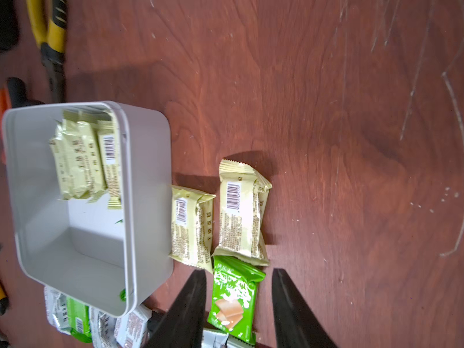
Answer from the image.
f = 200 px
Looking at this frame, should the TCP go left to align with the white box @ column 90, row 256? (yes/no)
yes
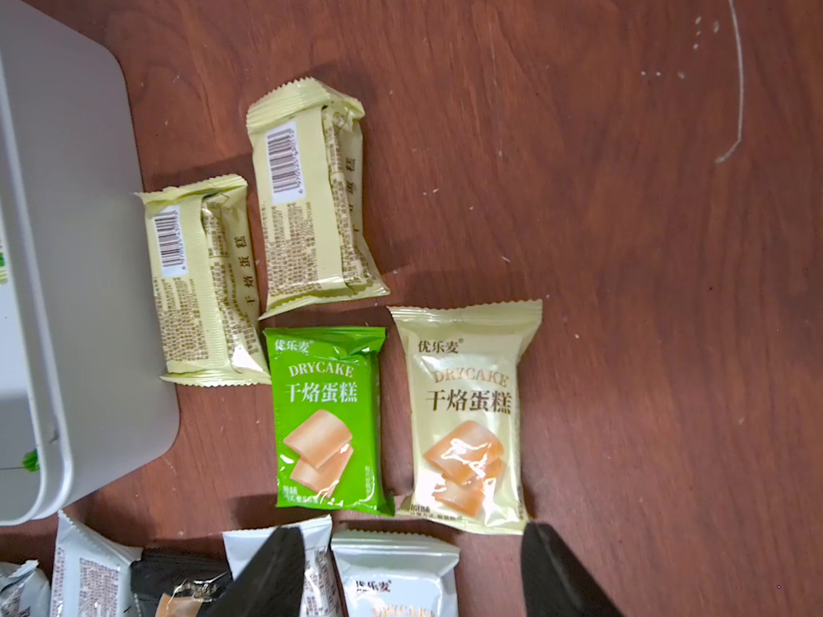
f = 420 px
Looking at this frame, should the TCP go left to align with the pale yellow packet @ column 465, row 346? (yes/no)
no
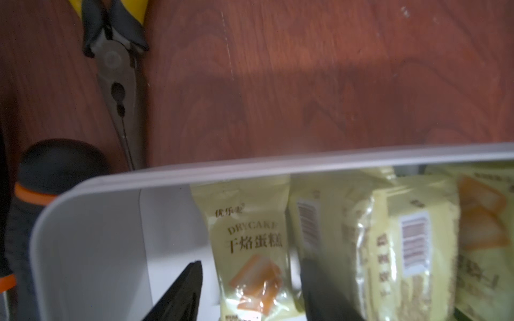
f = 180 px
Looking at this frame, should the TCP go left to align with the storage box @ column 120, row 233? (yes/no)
yes
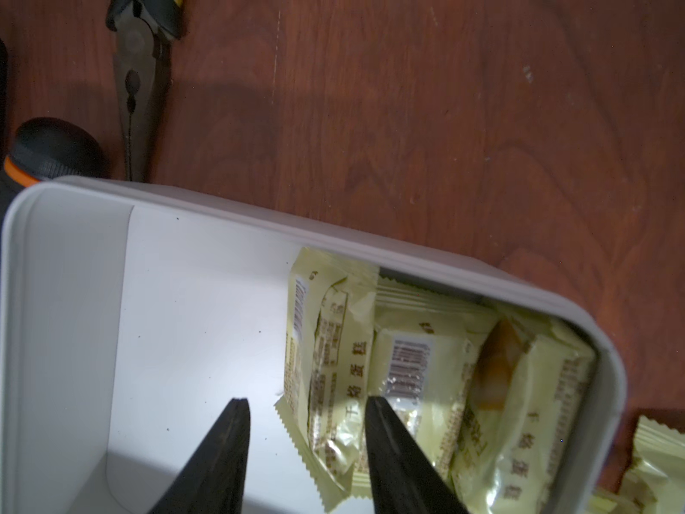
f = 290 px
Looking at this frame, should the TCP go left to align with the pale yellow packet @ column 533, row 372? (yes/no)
no
